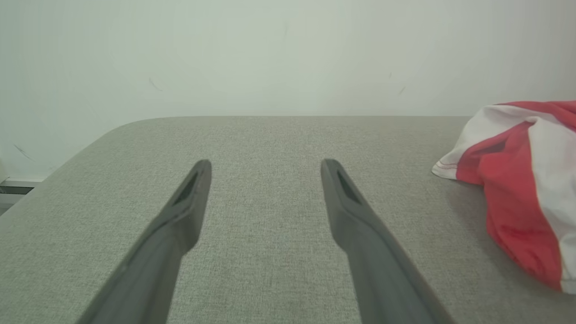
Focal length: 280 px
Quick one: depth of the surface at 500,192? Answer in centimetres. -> 22.5
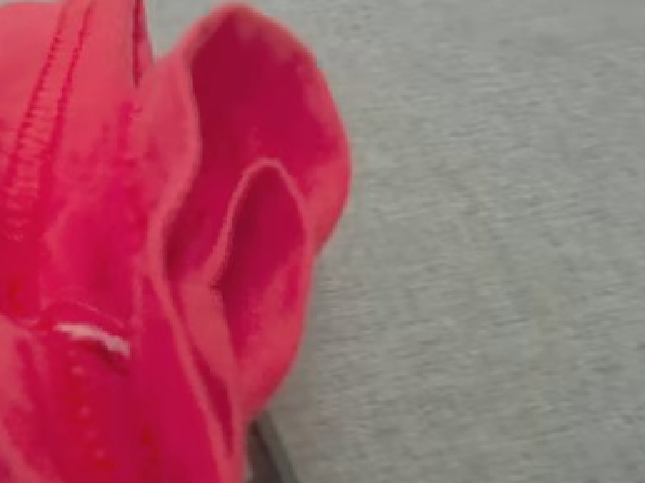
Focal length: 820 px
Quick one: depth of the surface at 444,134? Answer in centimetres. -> 19.3
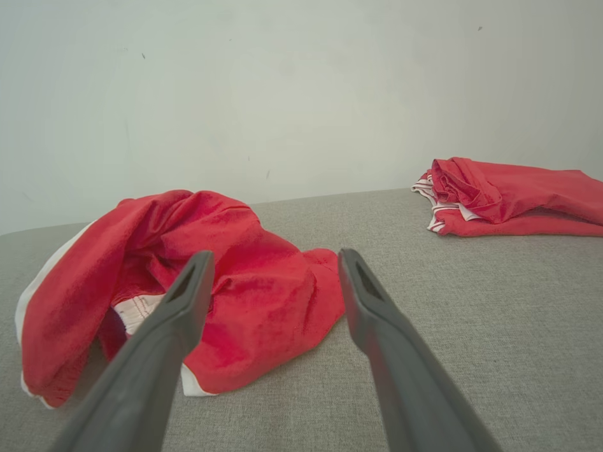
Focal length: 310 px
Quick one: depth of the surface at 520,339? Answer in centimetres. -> 20.7
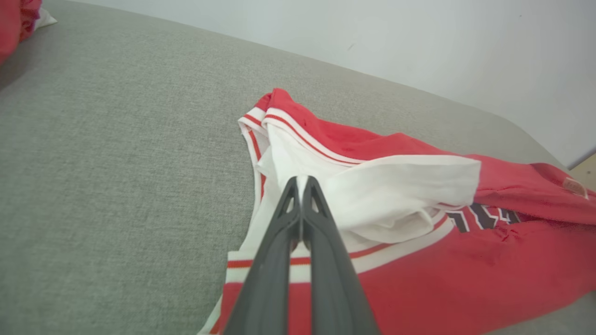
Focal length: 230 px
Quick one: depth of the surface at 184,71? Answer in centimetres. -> 22.0
